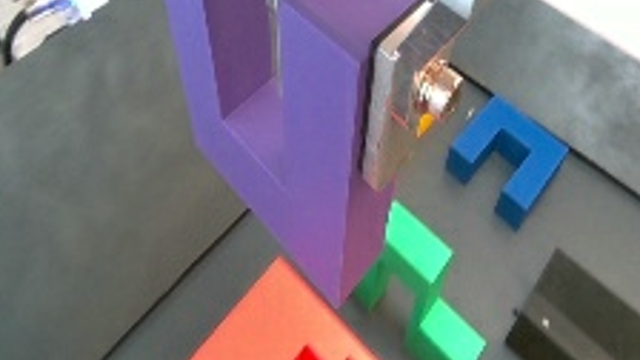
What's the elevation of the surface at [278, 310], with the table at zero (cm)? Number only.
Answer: 5.4
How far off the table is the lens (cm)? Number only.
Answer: 40.2
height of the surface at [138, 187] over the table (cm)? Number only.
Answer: 6.9
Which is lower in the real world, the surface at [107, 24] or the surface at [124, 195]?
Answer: surface at [124, 195]
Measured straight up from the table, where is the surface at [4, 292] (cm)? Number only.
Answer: 7.3
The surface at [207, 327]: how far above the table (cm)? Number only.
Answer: 0.0
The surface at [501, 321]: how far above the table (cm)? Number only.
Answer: 0.0
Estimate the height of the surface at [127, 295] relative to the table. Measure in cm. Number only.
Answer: 2.5
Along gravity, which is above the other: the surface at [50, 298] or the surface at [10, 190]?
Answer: surface at [10, 190]
